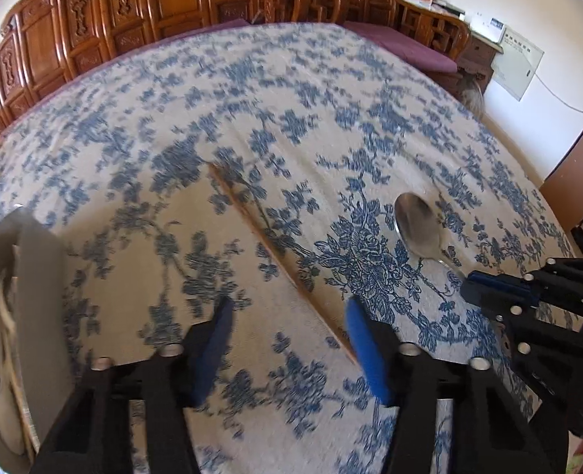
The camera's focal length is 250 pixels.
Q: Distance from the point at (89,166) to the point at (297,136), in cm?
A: I'd say 22 centimetres.
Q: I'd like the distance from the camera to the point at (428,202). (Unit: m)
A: 0.19 metres.
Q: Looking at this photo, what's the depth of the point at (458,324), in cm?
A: It's 14 centimetres away.
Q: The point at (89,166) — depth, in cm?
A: Depth: 20 centimetres.
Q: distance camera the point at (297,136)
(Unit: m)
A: I'd estimate 0.22 metres.
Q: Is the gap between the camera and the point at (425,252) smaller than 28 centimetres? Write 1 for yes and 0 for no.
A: 1
